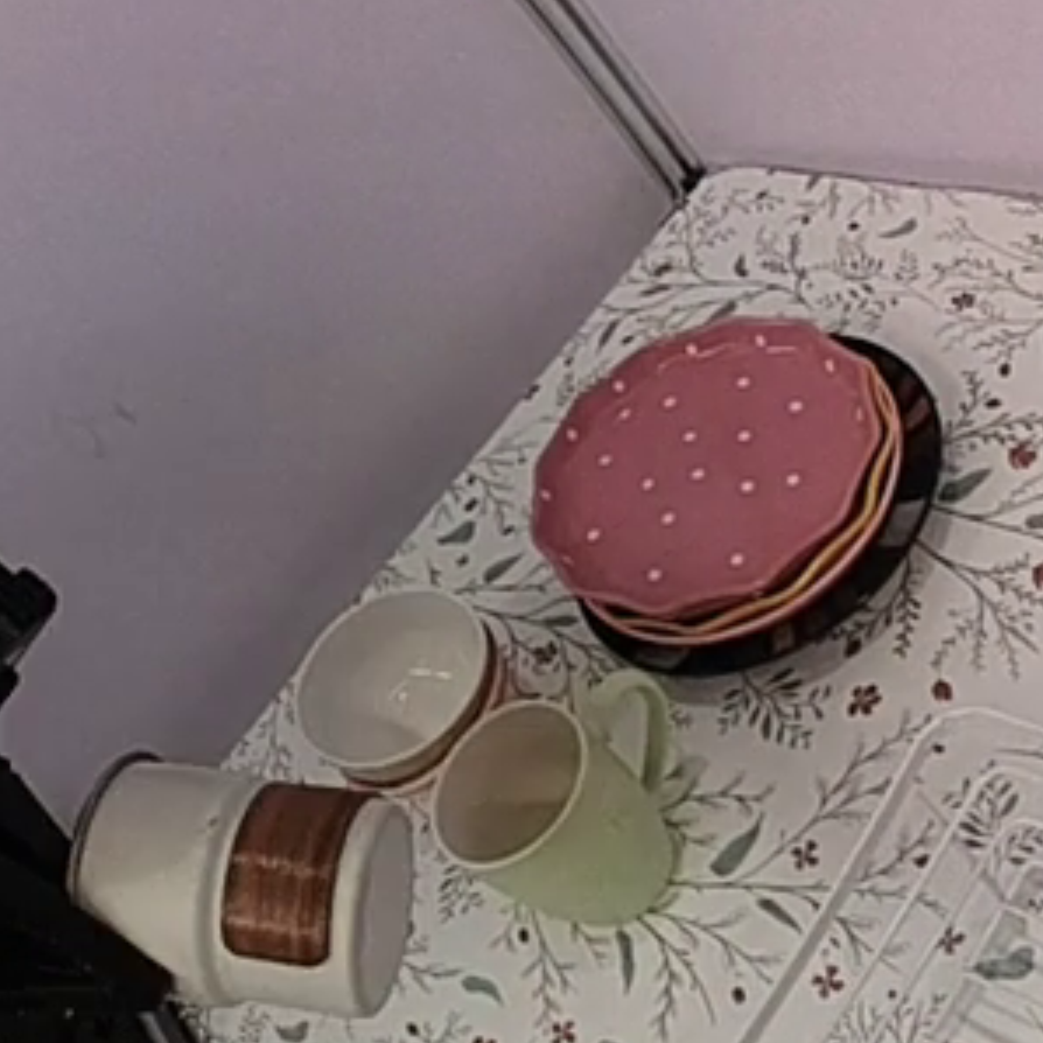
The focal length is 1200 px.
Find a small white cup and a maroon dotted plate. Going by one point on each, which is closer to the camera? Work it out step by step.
Small white cup: at (400, 673), depth ≈ 68.1 cm
Maroon dotted plate: at (712, 460), depth ≈ 60.5 cm
Depths: 60.5 < 68.1
Answer: maroon dotted plate
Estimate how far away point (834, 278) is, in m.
0.697
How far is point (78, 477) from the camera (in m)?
0.778
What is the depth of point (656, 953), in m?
0.521
